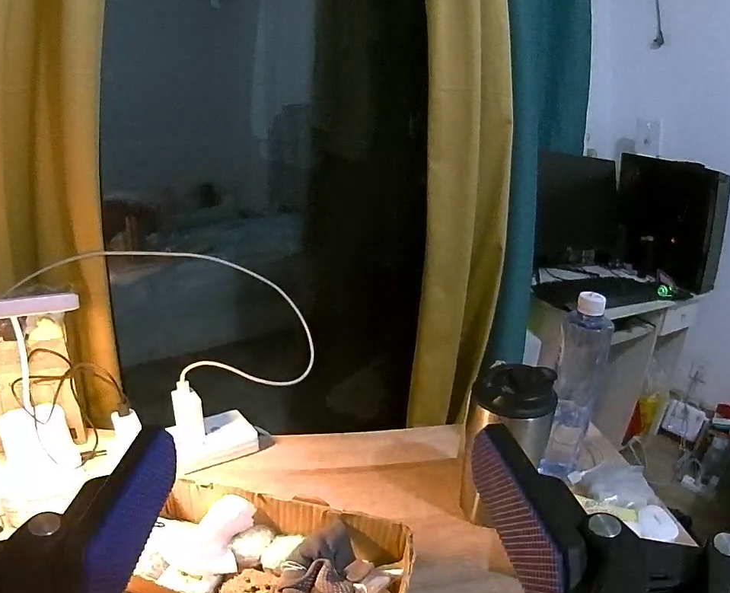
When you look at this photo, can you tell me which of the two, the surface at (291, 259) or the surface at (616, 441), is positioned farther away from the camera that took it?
The surface at (616, 441)
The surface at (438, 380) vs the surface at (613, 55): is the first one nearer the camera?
Yes
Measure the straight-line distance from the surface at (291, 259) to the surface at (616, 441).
Around 1374 mm
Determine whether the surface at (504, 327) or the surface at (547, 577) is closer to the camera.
The surface at (547, 577)
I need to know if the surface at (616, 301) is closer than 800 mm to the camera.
No
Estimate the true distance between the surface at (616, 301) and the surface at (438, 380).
Around 599 mm
